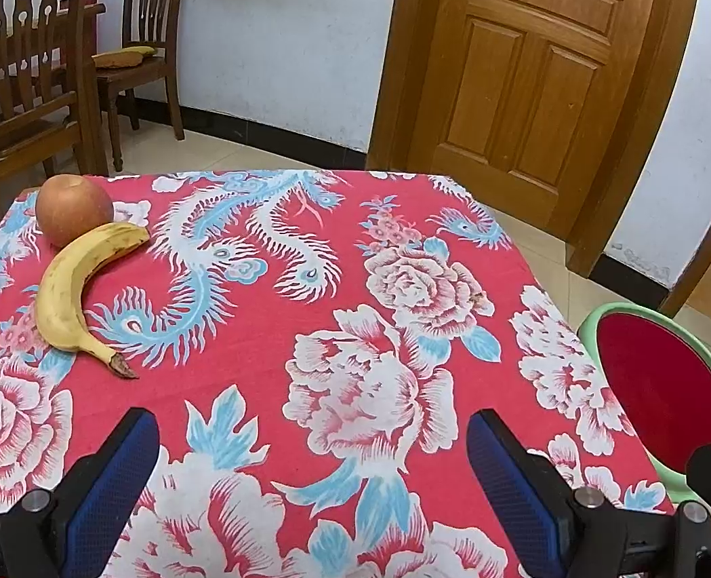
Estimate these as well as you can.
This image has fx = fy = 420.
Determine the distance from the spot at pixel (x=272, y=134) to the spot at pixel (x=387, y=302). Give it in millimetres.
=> About 1580 mm apart.
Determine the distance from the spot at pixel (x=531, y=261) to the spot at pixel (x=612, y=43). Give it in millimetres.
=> About 900 mm apart.
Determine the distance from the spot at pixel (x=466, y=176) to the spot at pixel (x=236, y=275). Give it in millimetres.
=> About 1527 mm apart.
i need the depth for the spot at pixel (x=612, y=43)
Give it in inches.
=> Somewhere near 43.4 in.
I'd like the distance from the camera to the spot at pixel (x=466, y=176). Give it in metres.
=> It's 1.677 m away.
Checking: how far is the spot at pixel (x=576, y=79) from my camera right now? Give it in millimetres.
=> The depth is 1250 mm.
